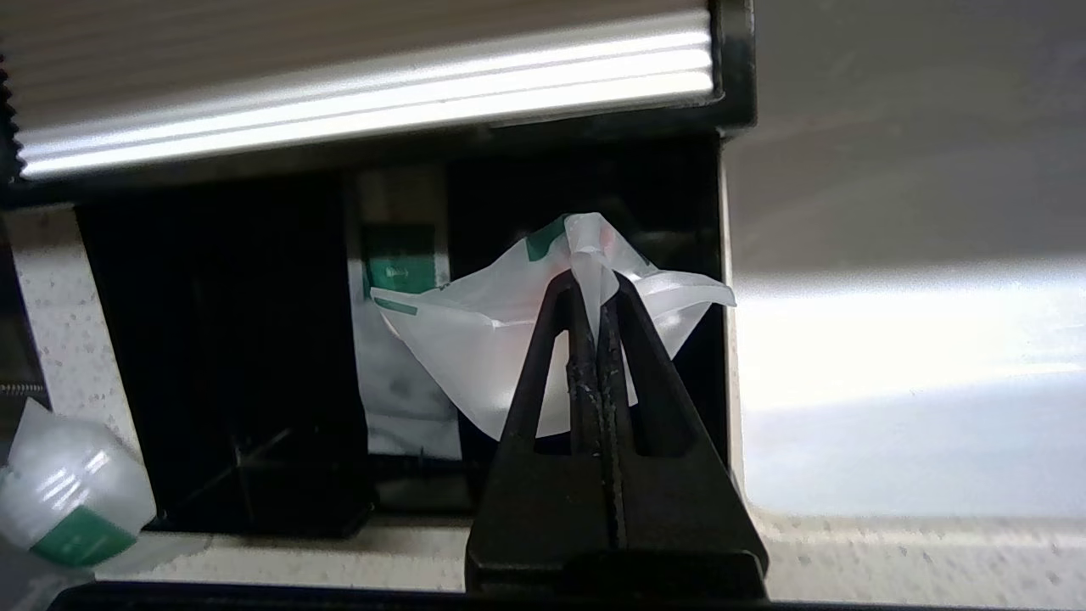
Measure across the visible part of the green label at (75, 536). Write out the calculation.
Actual size ≈ 2.4 cm
Edge pixels: (62, 520), (98, 562)
Size in the image = √((98 − 62)² + (562 − 520)²) = 55 px
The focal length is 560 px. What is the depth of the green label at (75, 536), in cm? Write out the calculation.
Depth = focal length × actual size / size in the image = 560 × 2.4 / 55 = 24.4 cm
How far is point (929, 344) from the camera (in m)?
0.203
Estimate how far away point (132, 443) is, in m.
0.258
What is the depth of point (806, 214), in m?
0.203
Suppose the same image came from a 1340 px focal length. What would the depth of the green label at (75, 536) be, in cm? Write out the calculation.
Depth = focal length × actual size / size in the image = 1340 × 2.4 / 55 = 58.5 cm
